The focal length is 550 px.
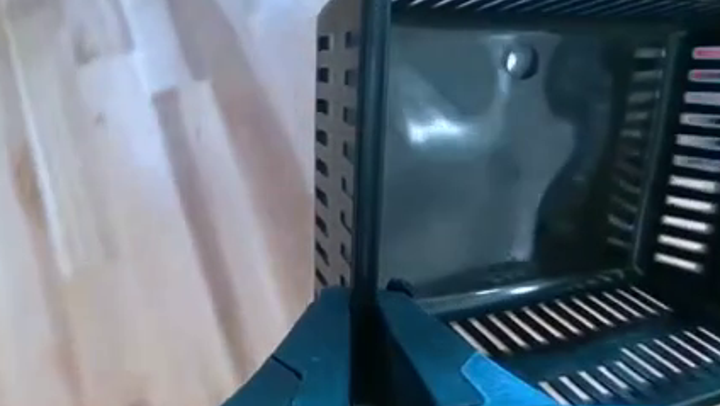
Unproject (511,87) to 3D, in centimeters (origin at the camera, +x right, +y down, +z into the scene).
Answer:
(5.6, -4.3, 21.3)

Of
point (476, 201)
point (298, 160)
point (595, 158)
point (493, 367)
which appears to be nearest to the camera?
point (493, 367)

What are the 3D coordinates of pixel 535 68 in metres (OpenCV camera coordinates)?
(0.066, -0.051, 0.216)

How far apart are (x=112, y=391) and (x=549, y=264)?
25.8 centimetres

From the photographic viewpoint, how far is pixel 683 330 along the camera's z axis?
0.217 m

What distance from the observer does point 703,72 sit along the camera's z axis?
0.240 m

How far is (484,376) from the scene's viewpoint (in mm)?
70

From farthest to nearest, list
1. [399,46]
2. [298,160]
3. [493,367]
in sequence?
[298,160] → [399,46] → [493,367]

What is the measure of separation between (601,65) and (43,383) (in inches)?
13.43

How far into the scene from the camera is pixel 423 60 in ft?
0.636

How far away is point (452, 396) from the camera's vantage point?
0.211ft

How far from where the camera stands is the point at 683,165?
0.245m

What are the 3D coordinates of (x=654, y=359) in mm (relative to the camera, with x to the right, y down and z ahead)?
(102, 54, 200)

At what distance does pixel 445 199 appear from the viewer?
0.207 metres

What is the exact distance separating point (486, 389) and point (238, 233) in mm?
316

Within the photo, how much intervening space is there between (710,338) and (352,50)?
0.612ft

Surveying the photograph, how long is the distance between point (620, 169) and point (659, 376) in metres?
0.088

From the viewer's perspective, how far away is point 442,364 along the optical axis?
2.87 inches

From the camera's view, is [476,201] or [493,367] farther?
[476,201]

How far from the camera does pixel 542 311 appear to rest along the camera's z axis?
0.219 meters

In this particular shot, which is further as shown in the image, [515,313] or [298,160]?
[298,160]

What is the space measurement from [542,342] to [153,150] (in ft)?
0.942
